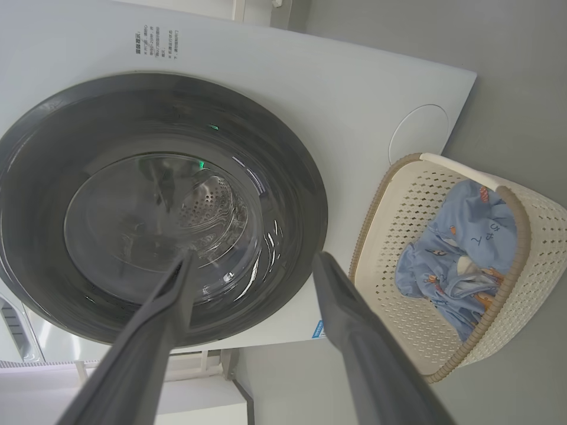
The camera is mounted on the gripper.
**Once the photo is flipped top to bottom, which side of the frame holds the printed notice, right or left?**
Left

**Which side of the image, left or right, is farther from the light blue garment at <469, 231>?**
Left

**Assuming x increases rightward, does the washing machine at <107, 133> have a smaller x-coordinate than the image's centre pixel?**
Yes

